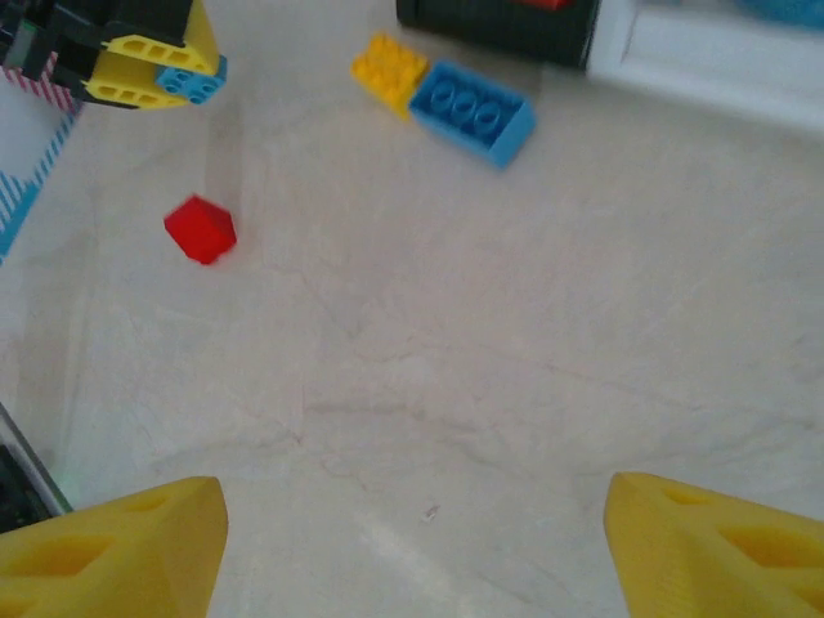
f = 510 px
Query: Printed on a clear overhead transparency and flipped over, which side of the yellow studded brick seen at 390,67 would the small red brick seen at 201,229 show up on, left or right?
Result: right
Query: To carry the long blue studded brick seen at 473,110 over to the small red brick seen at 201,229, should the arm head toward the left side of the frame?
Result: yes
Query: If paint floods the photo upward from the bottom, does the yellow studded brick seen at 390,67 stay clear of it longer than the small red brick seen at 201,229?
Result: yes
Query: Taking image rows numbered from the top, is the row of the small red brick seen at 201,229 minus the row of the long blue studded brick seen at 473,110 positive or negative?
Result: positive
